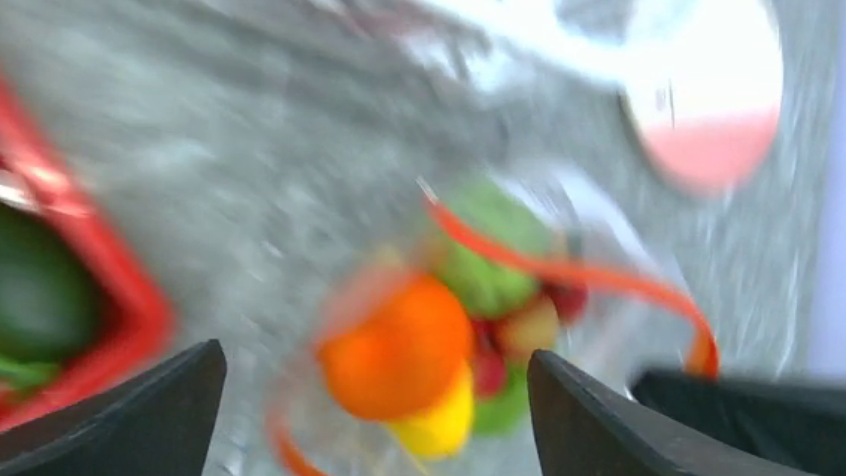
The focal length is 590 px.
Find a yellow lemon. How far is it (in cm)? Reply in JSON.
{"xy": [434, 434], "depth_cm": 30.0}
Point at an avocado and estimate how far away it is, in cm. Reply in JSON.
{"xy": [36, 302], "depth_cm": 26.1}
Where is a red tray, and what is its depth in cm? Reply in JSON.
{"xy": [139, 332], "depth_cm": 26.7}
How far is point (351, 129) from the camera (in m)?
0.389
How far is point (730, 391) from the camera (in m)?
0.194
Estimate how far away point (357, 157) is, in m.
0.392
